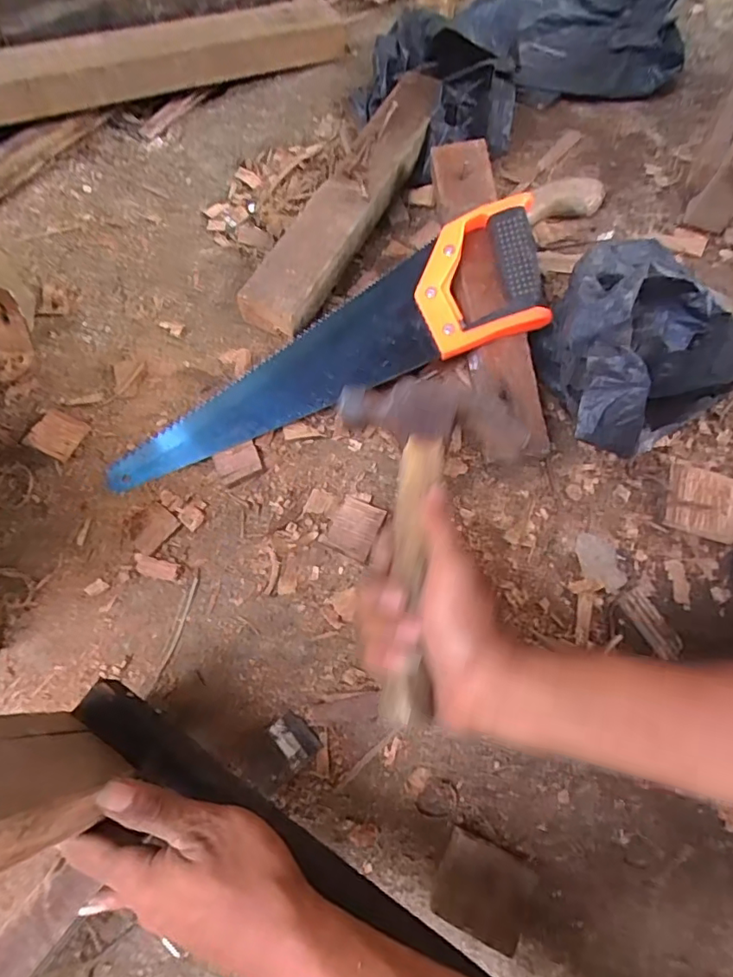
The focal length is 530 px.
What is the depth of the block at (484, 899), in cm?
35.2
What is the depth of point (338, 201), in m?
0.521
